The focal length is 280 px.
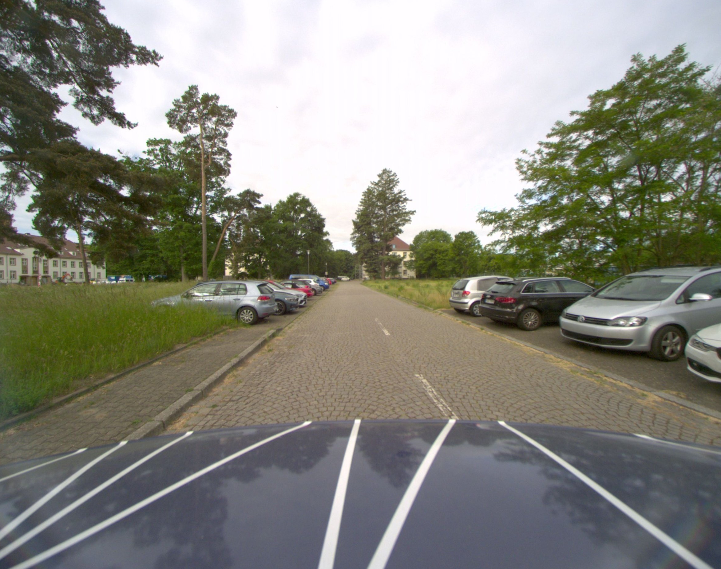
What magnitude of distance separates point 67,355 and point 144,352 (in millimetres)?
940

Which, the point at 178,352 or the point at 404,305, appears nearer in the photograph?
the point at 178,352

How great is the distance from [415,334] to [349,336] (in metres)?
1.84

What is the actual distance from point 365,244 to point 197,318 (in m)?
66.6

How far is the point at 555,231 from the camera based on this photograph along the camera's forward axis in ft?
44.2

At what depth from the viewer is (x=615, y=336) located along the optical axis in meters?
5.00

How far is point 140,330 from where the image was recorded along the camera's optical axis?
5.60m

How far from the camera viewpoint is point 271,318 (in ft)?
31.3

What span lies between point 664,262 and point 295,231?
241 ft

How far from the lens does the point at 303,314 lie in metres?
12.7

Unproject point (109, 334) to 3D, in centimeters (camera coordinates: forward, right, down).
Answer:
(453, -409, 81)

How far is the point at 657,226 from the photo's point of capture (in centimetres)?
1089

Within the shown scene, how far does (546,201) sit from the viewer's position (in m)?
12.6

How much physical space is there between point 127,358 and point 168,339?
1293 millimetres

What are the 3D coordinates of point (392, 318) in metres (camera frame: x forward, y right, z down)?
(10.75, 1.21, 1.29)

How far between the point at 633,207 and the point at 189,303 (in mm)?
15290

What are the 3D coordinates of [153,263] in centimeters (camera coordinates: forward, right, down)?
(6720, -5015, -520)

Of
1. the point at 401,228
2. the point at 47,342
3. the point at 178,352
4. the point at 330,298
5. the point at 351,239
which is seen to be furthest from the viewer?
the point at 351,239

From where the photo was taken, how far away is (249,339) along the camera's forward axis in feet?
23.8

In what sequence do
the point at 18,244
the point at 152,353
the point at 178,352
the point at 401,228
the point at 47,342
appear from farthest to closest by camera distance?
the point at 401,228 > the point at 18,244 > the point at 178,352 > the point at 152,353 > the point at 47,342

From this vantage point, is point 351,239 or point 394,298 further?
point 351,239

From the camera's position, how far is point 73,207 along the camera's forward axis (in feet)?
35.3

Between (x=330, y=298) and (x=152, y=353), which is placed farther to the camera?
(x=330, y=298)
